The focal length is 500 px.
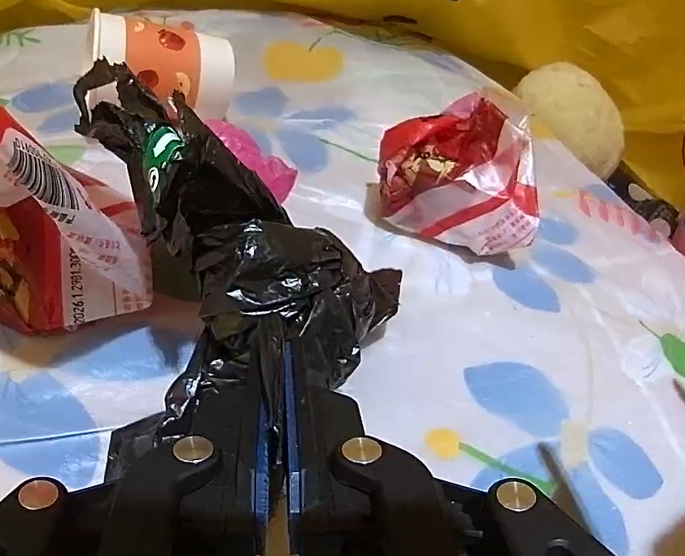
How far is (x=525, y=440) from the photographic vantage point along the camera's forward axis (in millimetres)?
177

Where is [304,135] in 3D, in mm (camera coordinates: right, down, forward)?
(-22, -87, 294)

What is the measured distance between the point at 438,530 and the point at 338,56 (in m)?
0.36

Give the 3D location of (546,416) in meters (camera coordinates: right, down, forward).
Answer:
(0.085, 0.058, 0.187)

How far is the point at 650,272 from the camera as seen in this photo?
0.933 ft

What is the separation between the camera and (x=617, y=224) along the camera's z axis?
315mm

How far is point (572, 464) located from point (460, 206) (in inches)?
4.98

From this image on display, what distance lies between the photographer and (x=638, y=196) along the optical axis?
555 mm

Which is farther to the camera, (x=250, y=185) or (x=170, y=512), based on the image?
(x=250, y=185)

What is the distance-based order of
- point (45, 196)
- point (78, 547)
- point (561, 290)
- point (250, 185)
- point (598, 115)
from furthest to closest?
point (598, 115)
point (561, 290)
point (250, 185)
point (45, 196)
point (78, 547)

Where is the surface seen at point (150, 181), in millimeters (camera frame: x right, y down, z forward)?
(-51, -25, 122)

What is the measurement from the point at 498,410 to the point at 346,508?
0.13 metres

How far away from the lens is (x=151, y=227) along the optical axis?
5.07 inches

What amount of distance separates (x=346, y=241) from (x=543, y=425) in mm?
122

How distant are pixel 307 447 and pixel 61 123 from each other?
0.26 m

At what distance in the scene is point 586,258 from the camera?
27.5 cm

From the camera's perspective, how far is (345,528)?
0.07m

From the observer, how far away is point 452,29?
0.43m

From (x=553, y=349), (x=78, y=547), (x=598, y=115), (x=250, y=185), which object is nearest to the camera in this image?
(x=78, y=547)

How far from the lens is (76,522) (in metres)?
0.07

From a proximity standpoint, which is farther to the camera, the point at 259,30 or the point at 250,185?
the point at 259,30

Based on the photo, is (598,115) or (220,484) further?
(598,115)

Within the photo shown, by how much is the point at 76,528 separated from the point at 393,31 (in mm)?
461
